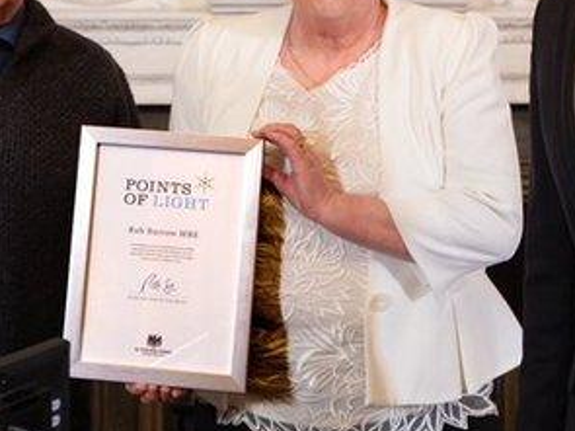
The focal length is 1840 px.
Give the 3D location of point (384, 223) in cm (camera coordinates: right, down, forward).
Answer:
(12, 1, 237)

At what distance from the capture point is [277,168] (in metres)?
2.41

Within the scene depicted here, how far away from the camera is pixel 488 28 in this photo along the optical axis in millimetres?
2513

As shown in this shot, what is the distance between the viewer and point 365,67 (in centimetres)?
247

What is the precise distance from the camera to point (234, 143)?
2376mm

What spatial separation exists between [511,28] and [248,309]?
1706 millimetres

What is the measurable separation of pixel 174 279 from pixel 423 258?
324 millimetres

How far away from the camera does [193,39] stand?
8.46 ft

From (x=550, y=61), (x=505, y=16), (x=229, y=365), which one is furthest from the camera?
(x=505, y=16)

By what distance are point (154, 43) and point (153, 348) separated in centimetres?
155

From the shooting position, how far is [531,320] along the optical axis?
78.3 inches

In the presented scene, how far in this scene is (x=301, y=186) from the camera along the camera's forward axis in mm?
2363

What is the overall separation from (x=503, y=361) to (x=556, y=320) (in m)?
0.55

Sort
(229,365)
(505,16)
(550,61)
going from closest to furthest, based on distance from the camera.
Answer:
(550,61), (229,365), (505,16)

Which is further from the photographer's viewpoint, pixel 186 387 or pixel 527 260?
pixel 186 387

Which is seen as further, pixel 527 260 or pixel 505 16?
pixel 505 16

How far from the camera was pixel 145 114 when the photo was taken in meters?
3.99

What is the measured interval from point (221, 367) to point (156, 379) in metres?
0.09

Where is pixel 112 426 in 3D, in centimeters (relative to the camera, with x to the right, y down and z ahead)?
(-38, 45, 396)

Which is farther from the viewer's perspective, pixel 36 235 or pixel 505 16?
pixel 505 16

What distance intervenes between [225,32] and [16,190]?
1.22ft

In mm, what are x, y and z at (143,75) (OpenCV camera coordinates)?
(-304, -296, 3869)

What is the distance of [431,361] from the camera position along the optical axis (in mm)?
2439
